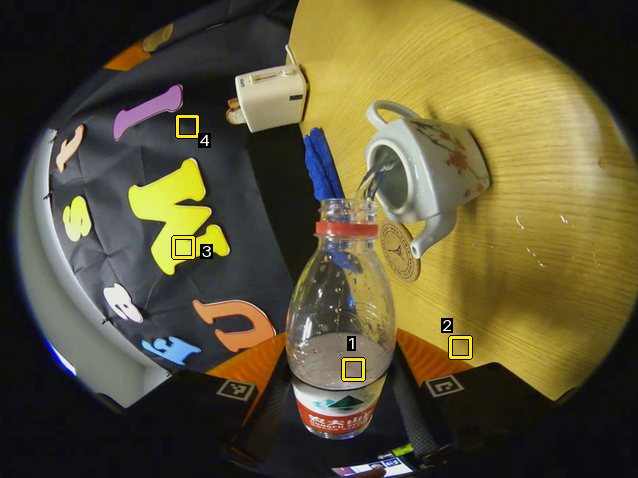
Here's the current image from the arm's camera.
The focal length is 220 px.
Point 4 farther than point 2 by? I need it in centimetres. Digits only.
32.2
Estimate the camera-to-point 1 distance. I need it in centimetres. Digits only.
8.3
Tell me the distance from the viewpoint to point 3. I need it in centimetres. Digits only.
57.8
